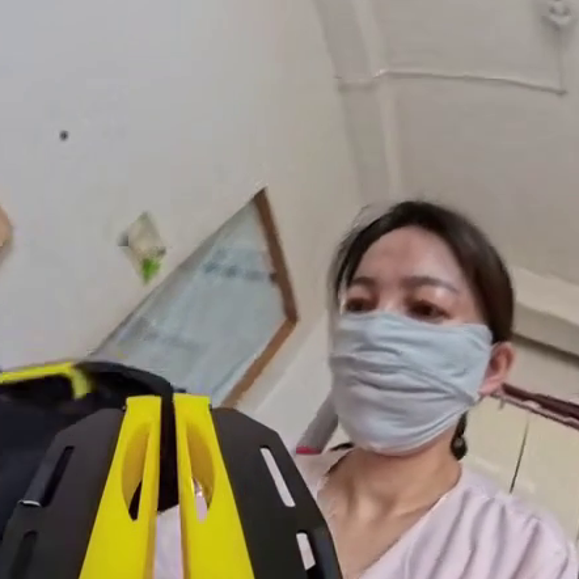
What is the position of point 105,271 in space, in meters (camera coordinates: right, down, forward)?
(-0.760, -0.101, 1.429)

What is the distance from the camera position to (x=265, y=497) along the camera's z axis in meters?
0.077

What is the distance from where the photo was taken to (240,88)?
1.921 metres

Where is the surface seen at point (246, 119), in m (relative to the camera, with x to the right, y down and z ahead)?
(-0.189, -0.958, 2.016)

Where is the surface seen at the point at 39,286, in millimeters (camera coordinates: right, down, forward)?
(-906, -54, 1160)

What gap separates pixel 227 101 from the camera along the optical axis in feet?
6.077

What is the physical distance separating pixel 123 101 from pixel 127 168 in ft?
0.934

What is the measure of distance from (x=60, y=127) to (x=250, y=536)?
4.861 ft

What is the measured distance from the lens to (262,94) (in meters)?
2.089

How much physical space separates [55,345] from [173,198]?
2.849ft

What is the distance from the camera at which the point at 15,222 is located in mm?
1040

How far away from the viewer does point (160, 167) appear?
158.2 cm

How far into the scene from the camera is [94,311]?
141.6 centimetres

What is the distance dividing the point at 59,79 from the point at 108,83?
0.687 feet

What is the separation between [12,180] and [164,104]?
0.775m

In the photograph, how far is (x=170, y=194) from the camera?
65.66 inches

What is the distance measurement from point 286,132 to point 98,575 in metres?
2.548

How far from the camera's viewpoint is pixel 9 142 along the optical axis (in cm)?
97.2
